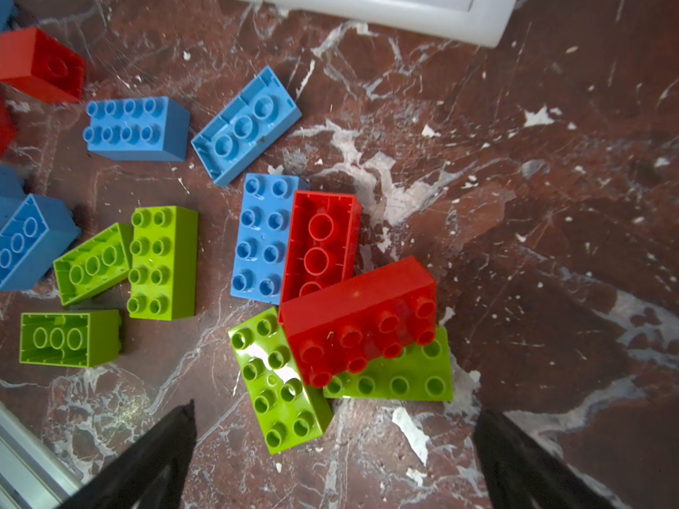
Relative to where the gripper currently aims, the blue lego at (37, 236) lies 20 centimeters left and 1 centimeter up.
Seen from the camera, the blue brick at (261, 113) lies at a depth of 17 centimeters.
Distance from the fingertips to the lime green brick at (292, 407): 6 centimeters.
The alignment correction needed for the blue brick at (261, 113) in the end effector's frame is 4 centimeters left and 8 centimeters up.
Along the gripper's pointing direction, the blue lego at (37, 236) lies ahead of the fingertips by 13 centimeters.
